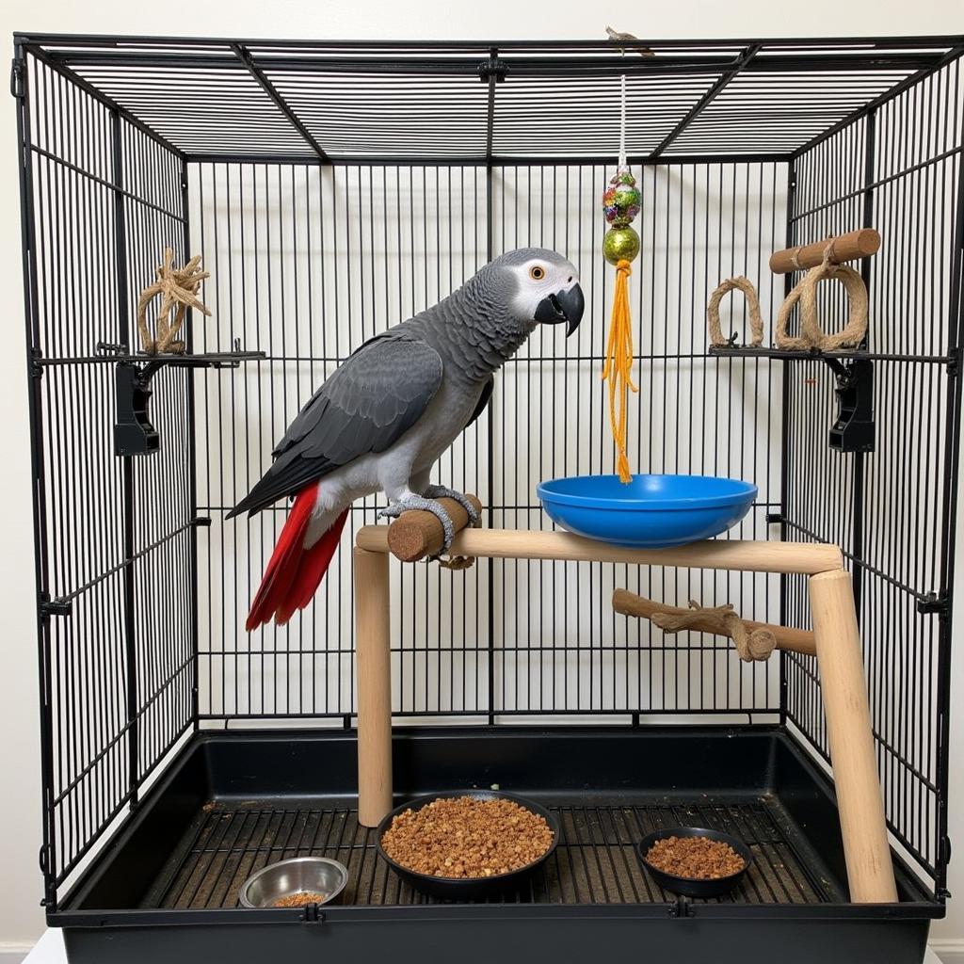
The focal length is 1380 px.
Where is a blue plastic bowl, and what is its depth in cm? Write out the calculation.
Location: (646, 506)
Endpoints: (544, 506), (752, 505)
Size in pixels = √((752 − 544)² + (506 − 505)²) = 208 px
Actual size ≈ 14.6 cm
Depth = focal length × actual size ÷ size in pixels = 1380 × 14.6 ÷ 208 = 96.9 cm
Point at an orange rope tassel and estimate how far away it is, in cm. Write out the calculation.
Location: (619, 365)
Endpoints: (619, 262), (619, 481)
Size in pixels = 481 − 262 = 219 px
Actual size ≈ 15.7 cm
Depth = focal length × actual size ÷ size in pixels = 1380 × 15.7 ÷ 219 = 98.9 cm
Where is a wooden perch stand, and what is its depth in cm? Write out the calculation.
Location: (697, 554)
Endpoints: (355, 607), (866, 709)
Size in pixels = √((866 − 355)² + (709 − 607)²) = 521 px
Actual size ≈ 36.6 cm
Depth = focal length × actual size ÷ size in pixels = 1380 × 36.6 ÷ 521 = 96.9 cm
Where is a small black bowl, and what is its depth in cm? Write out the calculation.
Location: (468, 882)
Endpoints: (383, 859), (558, 840)
Size in pixels = √((558 − 383)² + (859 − 840)²) = 176 px
Actual size ≈ 13.0 cm
Depth = focal length × actual size ÷ size in pixels = 1380 × 13.0 ÷ 176 = 101.9 cm
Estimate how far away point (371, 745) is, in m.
1.159
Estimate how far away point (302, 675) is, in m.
1.342
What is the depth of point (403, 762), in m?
1.241
